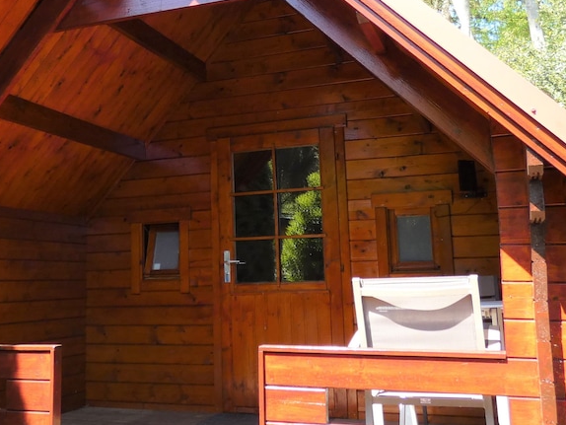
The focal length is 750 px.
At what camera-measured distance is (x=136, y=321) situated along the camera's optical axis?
6.20 metres

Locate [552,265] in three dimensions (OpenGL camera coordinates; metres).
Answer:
(1.08, -0.21, -3.23)

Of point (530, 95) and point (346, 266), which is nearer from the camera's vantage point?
point (530, 95)

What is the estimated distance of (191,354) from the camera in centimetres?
604

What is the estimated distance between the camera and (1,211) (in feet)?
17.1

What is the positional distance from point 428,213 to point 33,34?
2969 millimetres

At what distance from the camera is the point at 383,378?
132 inches

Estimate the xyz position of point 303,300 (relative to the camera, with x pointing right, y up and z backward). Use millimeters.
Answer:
(138, -648, -5740)

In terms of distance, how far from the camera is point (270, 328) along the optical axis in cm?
582

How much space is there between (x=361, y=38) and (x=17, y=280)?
3282 mm

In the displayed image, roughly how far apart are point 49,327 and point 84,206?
1.03 meters

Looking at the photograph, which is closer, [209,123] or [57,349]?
[57,349]

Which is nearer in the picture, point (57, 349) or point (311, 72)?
point (57, 349)

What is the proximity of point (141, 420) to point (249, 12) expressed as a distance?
331cm

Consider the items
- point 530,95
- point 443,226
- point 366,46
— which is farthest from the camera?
point 443,226

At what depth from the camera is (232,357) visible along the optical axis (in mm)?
5932

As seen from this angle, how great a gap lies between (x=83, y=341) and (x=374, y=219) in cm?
267

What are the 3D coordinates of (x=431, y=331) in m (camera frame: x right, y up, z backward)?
(0.67, -0.54, -3.59)

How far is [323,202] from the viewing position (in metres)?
5.72

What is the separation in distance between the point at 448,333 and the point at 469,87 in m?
1.19

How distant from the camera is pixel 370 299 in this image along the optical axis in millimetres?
3633

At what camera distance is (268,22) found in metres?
5.98

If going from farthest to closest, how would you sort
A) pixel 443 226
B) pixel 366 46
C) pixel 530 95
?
1. pixel 443 226
2. pixel 366 46
3. pixel 530 95
